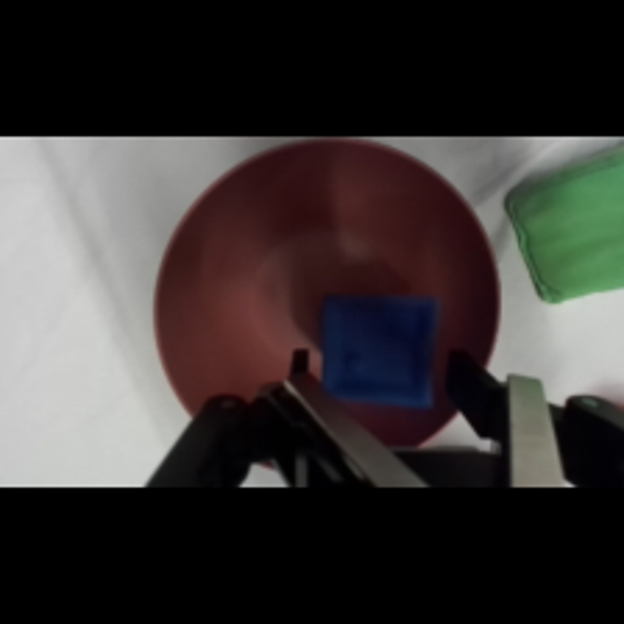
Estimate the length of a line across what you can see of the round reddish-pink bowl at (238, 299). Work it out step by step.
True span ≈ 16.7 cm
Opposite edges: (166, 259), (494, 313)
Span in pixels = √((494 - 166)² + (313 - 259)²) = 332 px
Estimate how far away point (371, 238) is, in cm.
21.4
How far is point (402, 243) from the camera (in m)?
0.208
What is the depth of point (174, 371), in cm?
17.2
